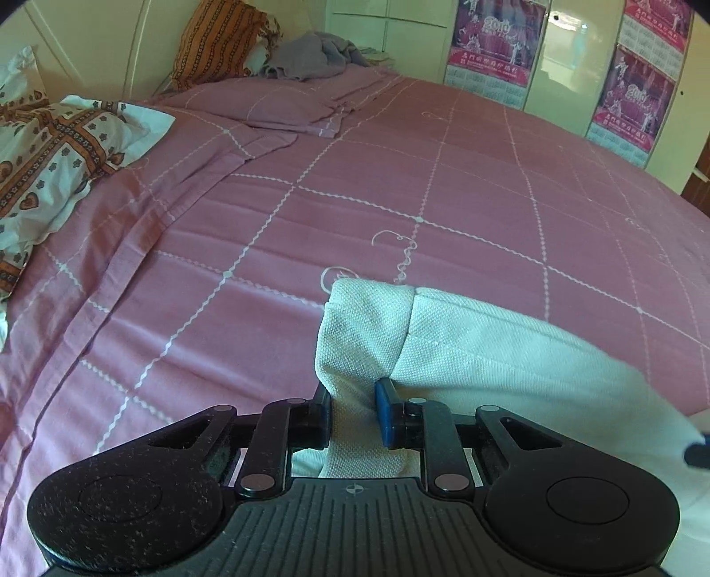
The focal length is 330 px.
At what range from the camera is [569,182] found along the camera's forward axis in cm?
48.5

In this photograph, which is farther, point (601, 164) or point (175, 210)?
point (601, 164)

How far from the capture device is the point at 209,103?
0.46 metres

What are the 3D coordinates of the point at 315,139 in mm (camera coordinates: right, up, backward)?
(-55, 242, -436)

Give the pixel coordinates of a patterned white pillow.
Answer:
(53, 151)

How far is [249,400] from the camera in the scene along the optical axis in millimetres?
211

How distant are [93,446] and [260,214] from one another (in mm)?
272

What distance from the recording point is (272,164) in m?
0.39

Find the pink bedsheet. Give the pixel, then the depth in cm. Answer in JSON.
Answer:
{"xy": [400, 178], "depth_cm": 38.8}

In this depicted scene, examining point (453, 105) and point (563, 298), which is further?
point (453, 105)

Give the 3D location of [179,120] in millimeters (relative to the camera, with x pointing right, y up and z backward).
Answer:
(-242, 260, -364)

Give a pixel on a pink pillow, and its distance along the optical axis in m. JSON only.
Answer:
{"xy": [275, 107], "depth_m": 0.471}

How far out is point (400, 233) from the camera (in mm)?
323

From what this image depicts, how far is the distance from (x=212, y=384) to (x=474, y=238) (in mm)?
282

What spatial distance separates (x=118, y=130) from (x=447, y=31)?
1399 millimetres

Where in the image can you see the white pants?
(466,355)

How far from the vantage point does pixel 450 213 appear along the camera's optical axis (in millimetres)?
349

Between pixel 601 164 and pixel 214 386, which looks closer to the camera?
pixel 214 386

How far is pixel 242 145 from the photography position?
39.8cm

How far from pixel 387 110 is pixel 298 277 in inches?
20.65

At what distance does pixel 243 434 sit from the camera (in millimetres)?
83
